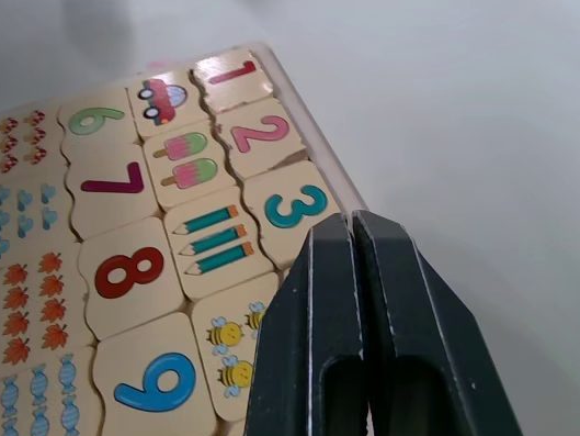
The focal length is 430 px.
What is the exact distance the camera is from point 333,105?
6.87 inches

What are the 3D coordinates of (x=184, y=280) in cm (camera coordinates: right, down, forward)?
(-3.3, 1.9, 13.5)

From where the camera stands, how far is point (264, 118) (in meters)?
0.17

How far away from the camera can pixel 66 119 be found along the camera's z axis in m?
0.18

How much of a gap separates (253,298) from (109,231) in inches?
2.21

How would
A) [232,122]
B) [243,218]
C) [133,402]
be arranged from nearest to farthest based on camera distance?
[133,402] → [243,218] → [232,122]

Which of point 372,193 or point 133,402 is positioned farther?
point 372,193

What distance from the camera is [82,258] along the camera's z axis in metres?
0.14

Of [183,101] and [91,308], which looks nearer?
[91,308]

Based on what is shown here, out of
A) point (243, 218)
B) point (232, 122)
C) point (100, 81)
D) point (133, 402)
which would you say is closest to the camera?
point (133, 402)

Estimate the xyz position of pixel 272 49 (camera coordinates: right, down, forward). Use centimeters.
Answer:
(-0.8, -7.8, 19.6)

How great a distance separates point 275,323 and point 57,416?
0.09 metres

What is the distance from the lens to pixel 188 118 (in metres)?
0.17

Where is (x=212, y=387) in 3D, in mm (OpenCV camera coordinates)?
(-21, 45, 118)

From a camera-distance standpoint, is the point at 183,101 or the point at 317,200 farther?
the point at 183,101

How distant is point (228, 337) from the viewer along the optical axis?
125 millimetres

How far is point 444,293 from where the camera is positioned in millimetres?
68

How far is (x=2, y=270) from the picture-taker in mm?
142

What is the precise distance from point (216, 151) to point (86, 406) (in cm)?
9.2

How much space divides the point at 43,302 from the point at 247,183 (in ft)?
0.24

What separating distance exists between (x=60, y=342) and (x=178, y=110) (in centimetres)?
9.6

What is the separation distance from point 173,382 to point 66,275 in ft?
0.17

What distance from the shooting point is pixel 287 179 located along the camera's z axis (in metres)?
0.15
